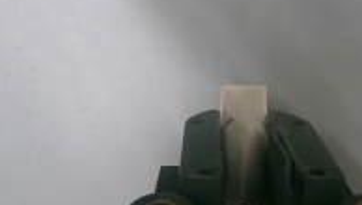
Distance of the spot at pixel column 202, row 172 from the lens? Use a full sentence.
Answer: The z-distance from the camera to the spot at pixel column 202, row 172 is 3.1 inches.
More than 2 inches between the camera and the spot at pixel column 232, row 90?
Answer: yes
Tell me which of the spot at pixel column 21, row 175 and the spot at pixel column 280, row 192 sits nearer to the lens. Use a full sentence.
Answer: Comparing the spot at pixel column 21, row 175 and the spot at pixel column 280, row 192, the smaller distance from the camera belongs to the spot at pixel column 280, row 192.
